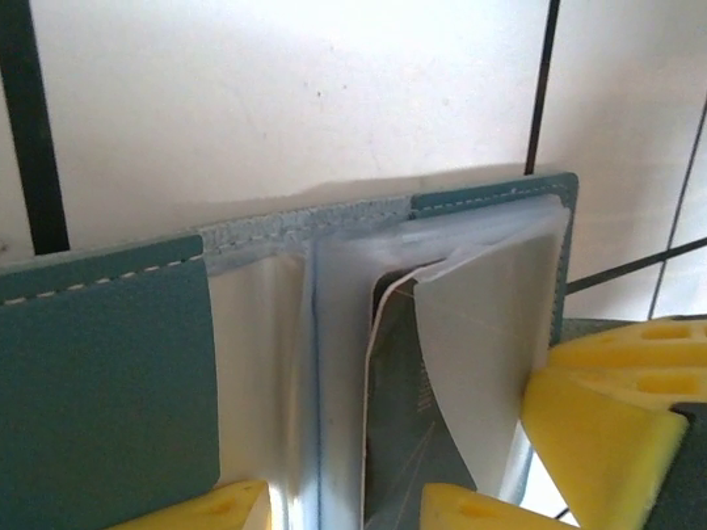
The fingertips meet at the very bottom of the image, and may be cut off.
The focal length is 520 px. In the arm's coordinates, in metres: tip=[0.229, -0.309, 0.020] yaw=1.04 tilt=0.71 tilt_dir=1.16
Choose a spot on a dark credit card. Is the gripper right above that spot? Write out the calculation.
Dark credit card: pixel (425, 440)
Spot straight below the gripper: (335, 498)
Offset right in the image ≈ 0.019 m
Offset up in the image ≈ 0.007 m
Image right, in the arm's axes = (cos(yaw), sin(yaw)) = (cos(1.04), sin(1.04)) = (0.506, 0.862)
Image up, in the arm's axes = (-sin(yaw), cos(yaw)) = (-0.862, 0.506)
Move = offset right × image right + offset up × image up = 0.019 × (0.506, 0.862) + 0.007 × (-0.862, 0.506) = (0.004, 0.020) m
Target = tip + move = (0.229, -0.309) + (0.004, 0.020) = (0.233, -0.289) m
Length of the move = √(0.004² + 0.020²) = 0.02040 m
Lined up (within 0.02 m)? 0.02040 ≥ 0.02, so no
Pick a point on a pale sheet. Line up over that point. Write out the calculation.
Pale sheet: pixel (484, 341)
Spot straight below the gripper: (335, 498)
Offset right in the image ≈ 0.037 m
Offset up in the image ≈ 0.023 m
Image right, in the arm's axes = (cos(yaw), sin(yaw)) = (cos(1.04), sin(1.04)) = (0.506, 0.862)
Image up, in the arm's axes = (-sin(yaw), cos(yaw)) = (-0.862, 0.506)
Move = offset right × image right + offset up × image up = 0.037 × (0.506, 0.862) + 0.023 × (-0.862, 0.506) = (-0.001, 0.044) m
Target = tip + move = (0.229, -0.309) + (-0.001, 0.044) = (0.228, -0.265) m
Length of the move = √((-0.001)² + 0.044²) = 0.044 m
Lined up already (within 0.02 m)? 0.044 ≥ 0.02, so no
